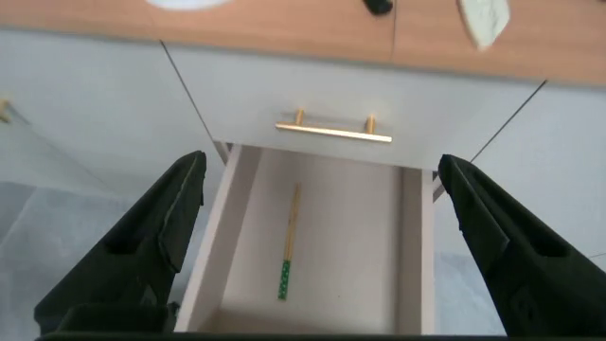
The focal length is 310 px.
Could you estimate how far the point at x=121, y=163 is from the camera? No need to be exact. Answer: 64 cm or so.
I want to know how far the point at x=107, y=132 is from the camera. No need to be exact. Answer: Roughly 52 cm.
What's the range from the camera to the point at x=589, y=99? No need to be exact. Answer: About 30 cm.
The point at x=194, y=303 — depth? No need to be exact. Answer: Close to 46 cm.
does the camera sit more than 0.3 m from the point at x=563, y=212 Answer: yep
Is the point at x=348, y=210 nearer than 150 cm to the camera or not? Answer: yep
